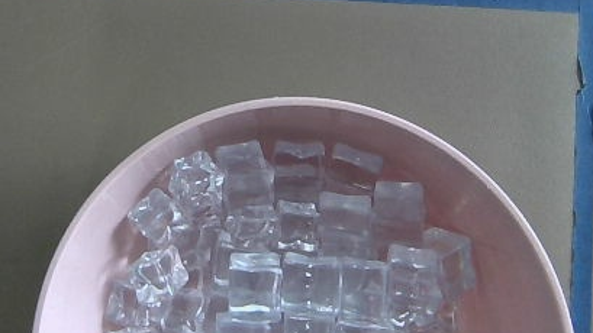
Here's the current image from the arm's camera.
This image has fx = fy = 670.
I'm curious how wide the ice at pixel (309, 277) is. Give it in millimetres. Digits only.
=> 24
